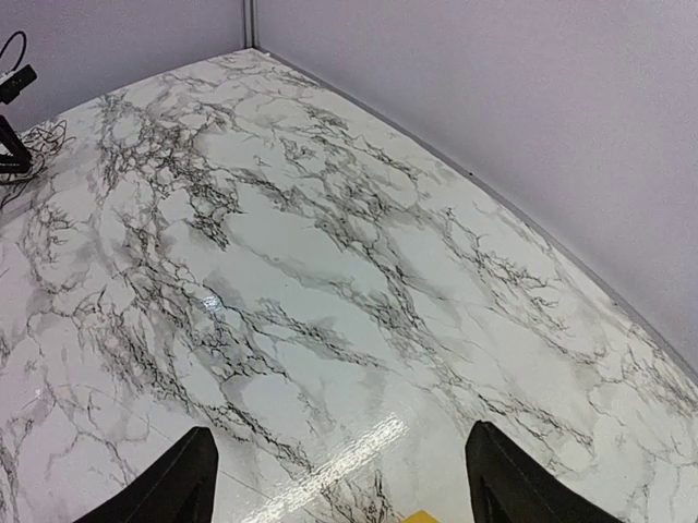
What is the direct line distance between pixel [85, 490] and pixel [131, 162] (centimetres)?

41.9 centimetres

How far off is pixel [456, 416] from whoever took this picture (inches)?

10.9 inches

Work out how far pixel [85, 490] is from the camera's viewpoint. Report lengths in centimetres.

20.7 centimetres

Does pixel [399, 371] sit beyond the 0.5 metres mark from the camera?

no

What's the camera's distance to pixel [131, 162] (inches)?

18.3 inches

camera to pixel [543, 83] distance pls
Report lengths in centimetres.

35.7 centimetres

